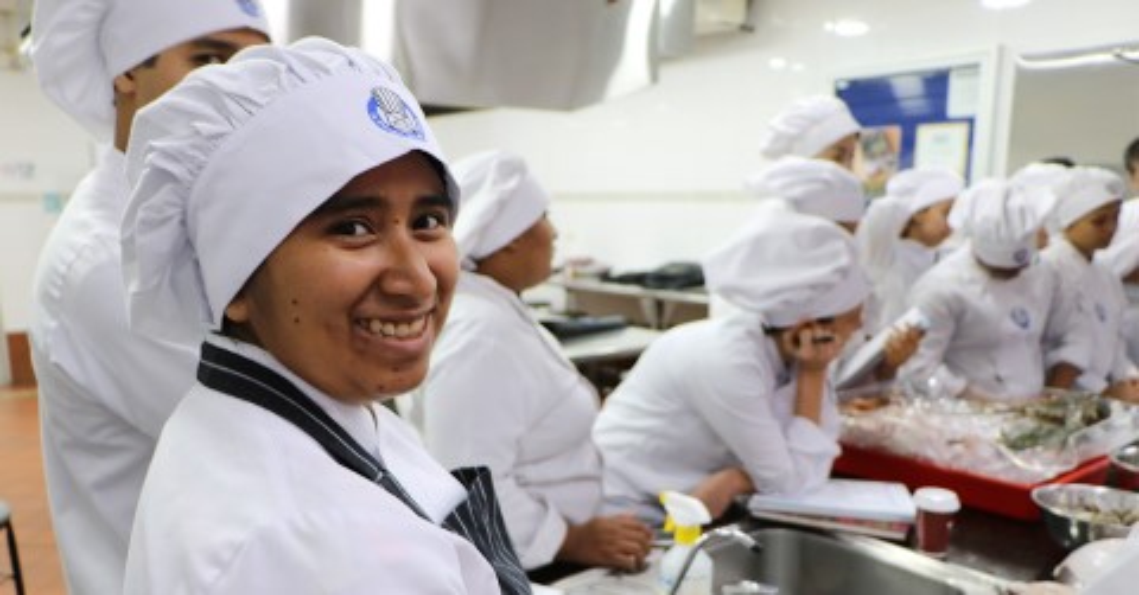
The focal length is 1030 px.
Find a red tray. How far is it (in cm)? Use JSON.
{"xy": [962, 480], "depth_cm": 174.6}
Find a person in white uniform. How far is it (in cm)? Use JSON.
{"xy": [518, 380], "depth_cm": 158.0}
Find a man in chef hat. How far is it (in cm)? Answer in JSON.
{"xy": [741, 375], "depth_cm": 177.0}
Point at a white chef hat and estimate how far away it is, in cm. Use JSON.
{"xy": [250, 169], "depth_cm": 92.2}
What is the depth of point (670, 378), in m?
1.885
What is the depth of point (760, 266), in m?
1.802
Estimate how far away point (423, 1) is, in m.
1.384
